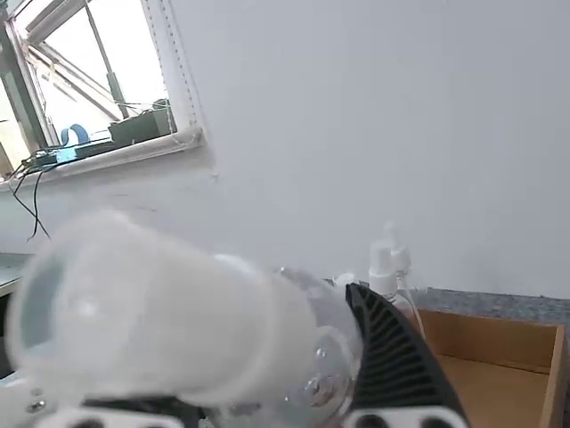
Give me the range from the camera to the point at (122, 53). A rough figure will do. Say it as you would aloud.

Nine hundred twenty-nine millimetres

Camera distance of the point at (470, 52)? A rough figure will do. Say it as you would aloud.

Four hundred forty-three millimetres

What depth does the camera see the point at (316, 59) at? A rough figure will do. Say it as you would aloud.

Five hundred fifty-five millimetres

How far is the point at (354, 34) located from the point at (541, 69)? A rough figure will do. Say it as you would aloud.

Two hundred seventeen millimetres

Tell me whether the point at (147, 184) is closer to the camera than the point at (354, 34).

Nope

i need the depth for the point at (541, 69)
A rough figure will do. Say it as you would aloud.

Four hundred thirteen millimetres

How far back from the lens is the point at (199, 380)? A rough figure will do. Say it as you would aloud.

Seventy-five millimetres

